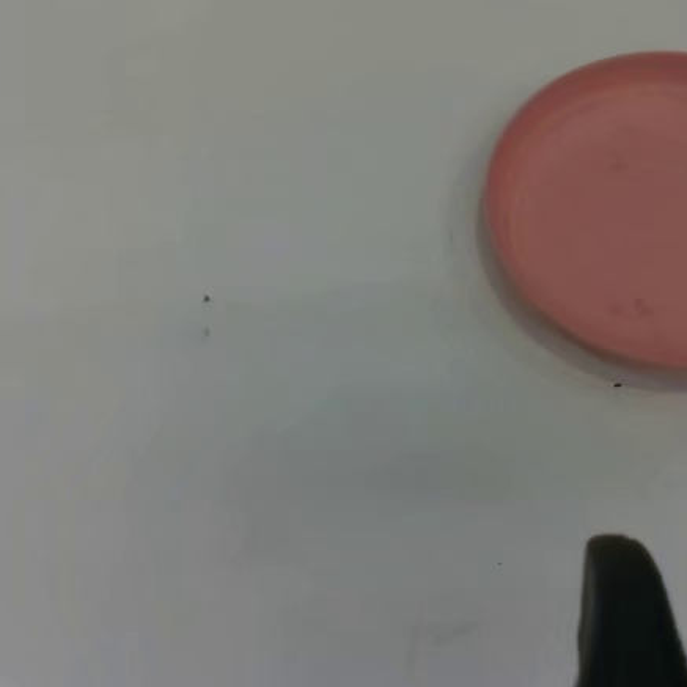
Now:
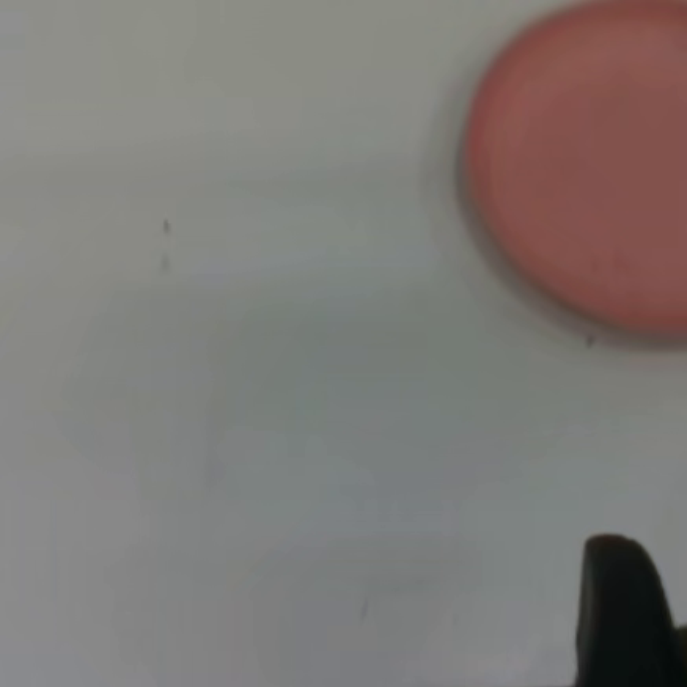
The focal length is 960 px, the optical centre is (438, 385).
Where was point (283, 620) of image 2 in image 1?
[332, 672]
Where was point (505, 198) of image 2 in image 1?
[526, 255]
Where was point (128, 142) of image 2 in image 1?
[167, 229]
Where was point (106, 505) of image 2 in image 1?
[154, 568]
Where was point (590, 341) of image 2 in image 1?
[619, 384]
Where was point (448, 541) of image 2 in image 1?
[492, 586]
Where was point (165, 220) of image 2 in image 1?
[204, 297]
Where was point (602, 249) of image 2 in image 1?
[624, 295]
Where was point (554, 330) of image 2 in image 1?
[582, 375]
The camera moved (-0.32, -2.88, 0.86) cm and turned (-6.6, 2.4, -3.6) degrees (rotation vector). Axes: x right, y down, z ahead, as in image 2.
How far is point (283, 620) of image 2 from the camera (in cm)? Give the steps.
Same point in image 1: (332, 672)
Lens distortion: small
With the camera's turn undone = (332, 672) rotated by (6.6, -2.4, 3.6) degrees = (280, 548)
Parallax in y = 548 − 620 = -72 px
Pixels from centre = 548 − 385 = 163 px
Depth = (focal length × move down − pixels from centre × move ahead) ÷ parallax = (960 × (-2.88) − 163 × 0.86) ÷ (-72) = (-2764.8 − 140.18) ÷ (-72) = -2904.98 ÷ (-72) = 40.3 cm
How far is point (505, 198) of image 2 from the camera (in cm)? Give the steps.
Same point in image 1: (526, 255)
Lens distortion: small
With the camera's turn undone = (526, 255) rotated by (6.6, -2.4, 3.6) degrees = (499, 145)
Parallax in y = 145 − 198 = -53 px
Pixels from centre = 145 − 385 = -240 px
Depth = (focal length × move down − pixels from centre × move ahead) ÷ parallax = (960 × (-2.88) − (-240) × 0.86) ÷ (-53) = (-2764.8 − (-206.4)) ÷ (-53) = -2558.4 ÷ (-53) = 48.3 cm
